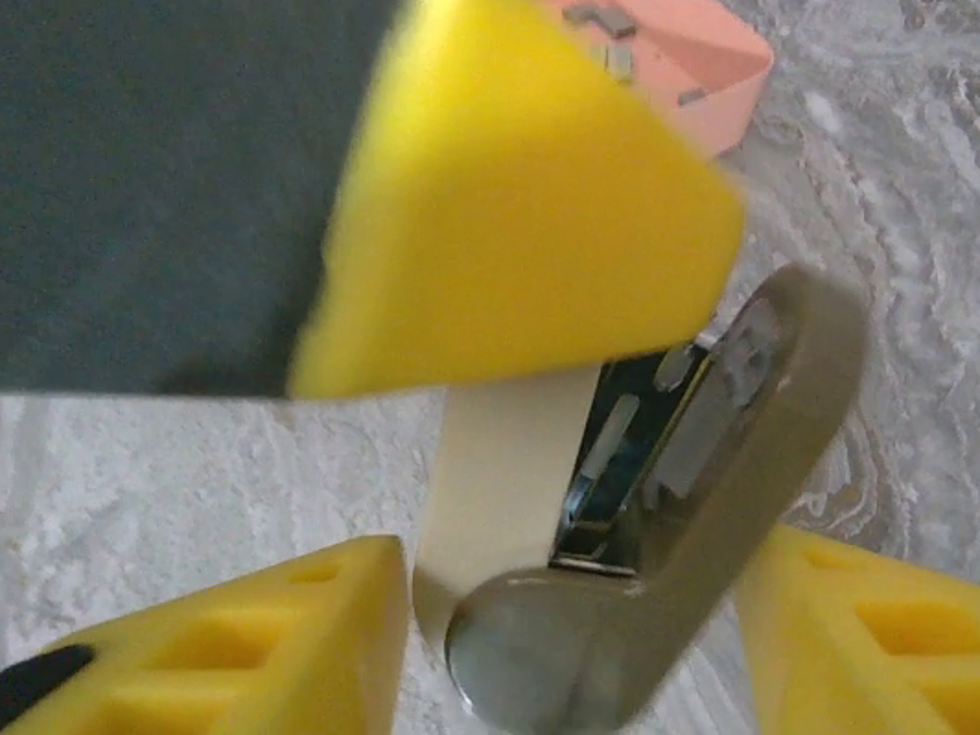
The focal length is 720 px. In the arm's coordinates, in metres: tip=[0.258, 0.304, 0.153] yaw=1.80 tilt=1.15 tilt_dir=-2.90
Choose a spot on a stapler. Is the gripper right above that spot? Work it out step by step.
Stapler: at (748, 413)
Where the gripper would land: (572, 566)
Error right in the image ≈ 0.018 m
Error up in the image ≈ 0.003 m
Image right, in the arm's axes = (cos(yaw), sin(yaw)) = (cos(1.80), sin(1.80)) = (-0.227, 0.974)
Image up, in the arm's axes = (-sin(yaw), cos(yaw)) = (-0.974, -0.227)
Move = error right × image right + error up × image up = 0.018 × (-0.227, 0.974) + 0.003 × (-0.974, -0.227) = (-0.007, 0.017) m
New position = tip + move = (0.258, 0.304) + (-0.007, 0.017) = (0.251, 0.321) m
Length of the move = √((-0.007)² + 0.017²) = 0.018 m
Lined up (within 0.02 m)? 0.018 < 0.02, so yes
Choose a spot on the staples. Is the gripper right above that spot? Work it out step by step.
Staples: at (603, 23)
Where the gripper would land: (572, 566)
Error right in the image ≈ 0.020 m
Error up in the image ≈ 0.344 m
Image right, in the arm's axes = (cos(yaw), sin(yaw)) = (cos(1.80), sin(1.80)) = (-0.227, 0.974)
Image up, in the arm's axes = (-sin(yaw), cos(yaw)) = (-0.974, -0.227)
Move = error right × image right + error up × image up = 0.020 × (-0.227, 0.974) + 0.344 × (-0.974, -0.227) = (-0.340, -0.059) m
New position = tip + move = (0.258, 0.304) + (-0.340, -0.059) = (-0.082, 0.245) m
Length of the move = √((-0.340)² + (-0.059)²) = 0.345 m
Lined up (within 0.02 m)? 0.345 ≥ 0.02, so no
